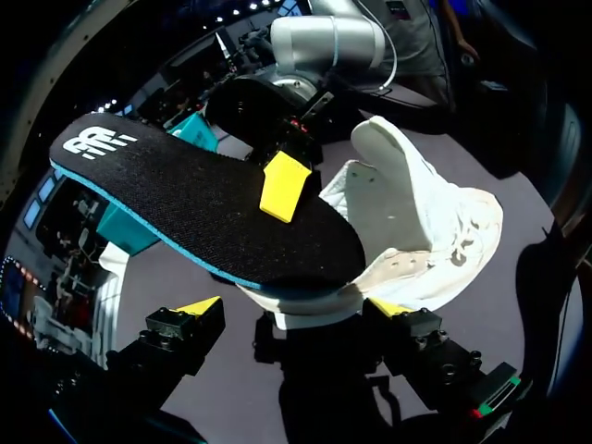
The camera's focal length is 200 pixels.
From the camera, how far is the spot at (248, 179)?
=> It's 115 millimetres away.
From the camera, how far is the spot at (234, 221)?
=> It's 94 millimetres away.
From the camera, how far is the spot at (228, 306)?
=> It's 238 millimetres away.
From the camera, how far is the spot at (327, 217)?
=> It's 145 millimetres away.
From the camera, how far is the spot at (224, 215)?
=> It's 92 millimetres away.
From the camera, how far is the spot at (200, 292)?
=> It's 268 millimetres away.
